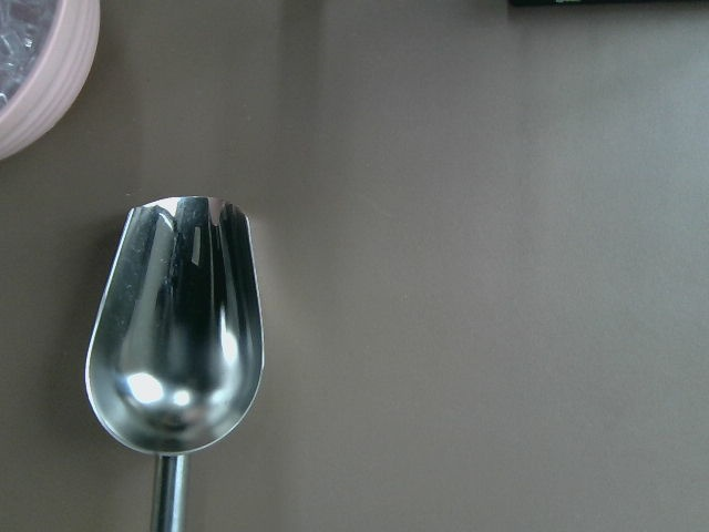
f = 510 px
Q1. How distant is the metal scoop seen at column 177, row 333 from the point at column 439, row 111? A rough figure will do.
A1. 20 cm.

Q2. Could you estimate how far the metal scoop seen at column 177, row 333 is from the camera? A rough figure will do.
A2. 29 cm.

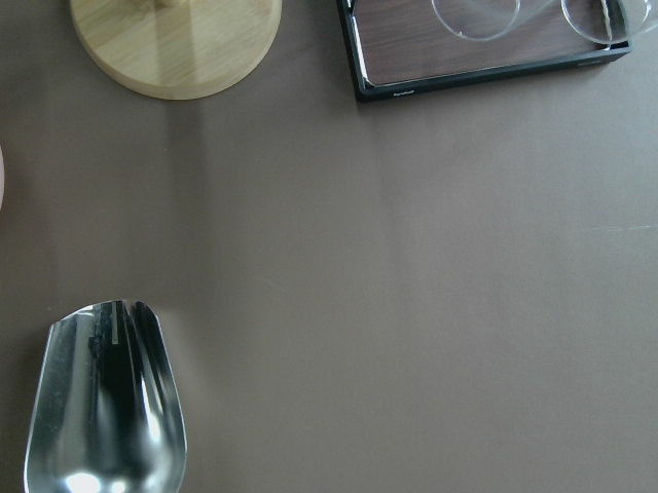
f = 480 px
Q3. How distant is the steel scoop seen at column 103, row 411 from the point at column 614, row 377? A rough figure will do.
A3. 36 cm.

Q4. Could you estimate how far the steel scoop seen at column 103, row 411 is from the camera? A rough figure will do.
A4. 30 cm.

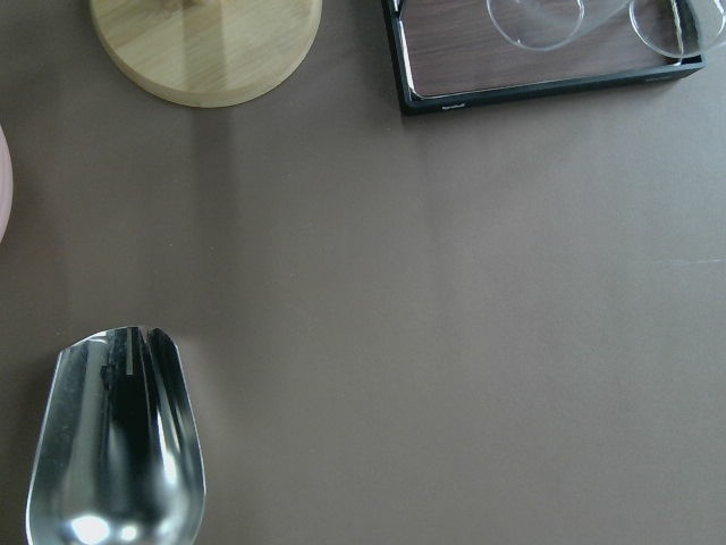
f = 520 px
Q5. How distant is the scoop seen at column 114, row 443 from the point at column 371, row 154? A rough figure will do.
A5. 24 cm.

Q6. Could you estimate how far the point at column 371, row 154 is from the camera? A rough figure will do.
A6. 35 cm.

